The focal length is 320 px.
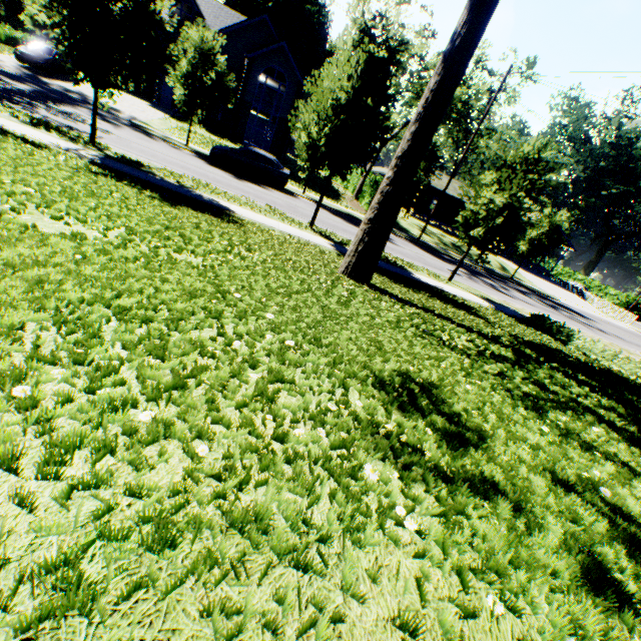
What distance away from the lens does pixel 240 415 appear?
1933 millimetres

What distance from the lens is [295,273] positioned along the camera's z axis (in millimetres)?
5629

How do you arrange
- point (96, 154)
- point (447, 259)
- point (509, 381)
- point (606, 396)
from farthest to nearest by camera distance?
point (447, 259) → point (96, 154) → point (606, 396) → point (509, 381)

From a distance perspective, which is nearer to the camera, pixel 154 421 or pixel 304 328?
pixel 154 421

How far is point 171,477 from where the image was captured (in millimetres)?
1427

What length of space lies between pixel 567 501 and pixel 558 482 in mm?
221

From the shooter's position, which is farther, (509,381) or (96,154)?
(96,154)

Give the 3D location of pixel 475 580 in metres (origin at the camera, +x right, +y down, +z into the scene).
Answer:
(0.75, 1.26, 1.55)

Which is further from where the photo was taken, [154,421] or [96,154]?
[96,154]

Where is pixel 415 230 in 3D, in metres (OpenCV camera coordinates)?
(9.16, -8.67, 31.02)

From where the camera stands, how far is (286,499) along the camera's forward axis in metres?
1.54

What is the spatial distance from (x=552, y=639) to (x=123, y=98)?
1434 inches

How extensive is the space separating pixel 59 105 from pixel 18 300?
20.3 m

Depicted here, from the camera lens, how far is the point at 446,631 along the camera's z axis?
128 cm

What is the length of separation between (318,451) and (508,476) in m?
1.43

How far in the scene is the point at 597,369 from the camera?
8.33 m

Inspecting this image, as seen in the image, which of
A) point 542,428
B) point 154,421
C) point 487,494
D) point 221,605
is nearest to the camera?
point 221,605

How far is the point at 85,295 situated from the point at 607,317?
44.5 metres

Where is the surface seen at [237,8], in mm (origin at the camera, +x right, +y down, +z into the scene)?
(-14881, -56186, 57719)

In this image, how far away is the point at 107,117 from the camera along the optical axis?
18.5 m

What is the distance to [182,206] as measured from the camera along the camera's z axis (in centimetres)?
841

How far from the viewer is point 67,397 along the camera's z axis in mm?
1613

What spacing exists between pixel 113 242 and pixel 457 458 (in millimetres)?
4252
